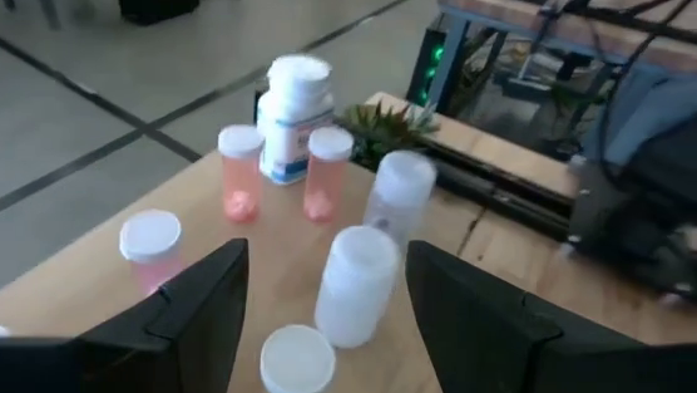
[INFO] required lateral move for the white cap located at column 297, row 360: Left.
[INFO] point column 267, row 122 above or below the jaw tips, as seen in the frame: Above.
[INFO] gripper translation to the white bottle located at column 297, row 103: Left: 1.1 cm; up: 1.7 cm; forward: 17.9 cm.
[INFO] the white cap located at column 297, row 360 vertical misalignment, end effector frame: Down: 5.1 cm.
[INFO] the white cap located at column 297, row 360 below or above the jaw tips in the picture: Below.
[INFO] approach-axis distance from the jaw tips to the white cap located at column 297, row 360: 1.8 cm.
